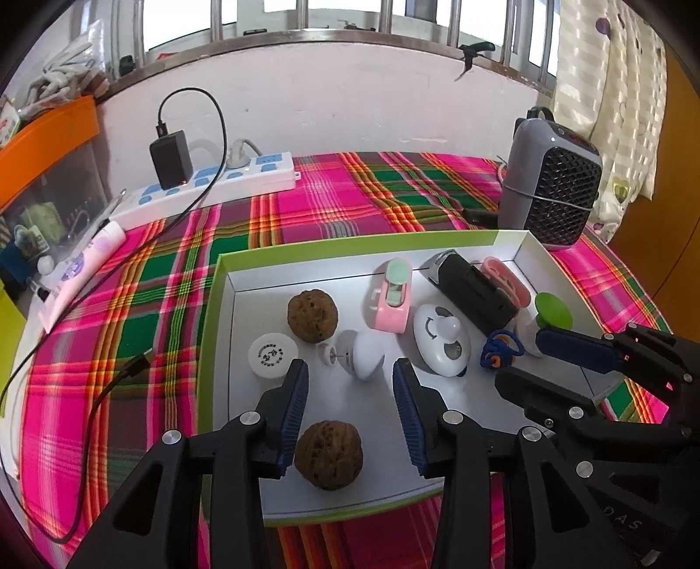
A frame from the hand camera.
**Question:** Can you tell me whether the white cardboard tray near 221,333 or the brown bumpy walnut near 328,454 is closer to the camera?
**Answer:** I'd say the brown bumpy walnut.

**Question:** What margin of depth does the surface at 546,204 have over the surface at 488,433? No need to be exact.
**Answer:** About 11 cm further away.

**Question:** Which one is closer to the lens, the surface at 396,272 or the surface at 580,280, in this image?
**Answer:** That would be the surface at 396,272.

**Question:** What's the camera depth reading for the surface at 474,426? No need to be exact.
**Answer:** That's 7 cm.

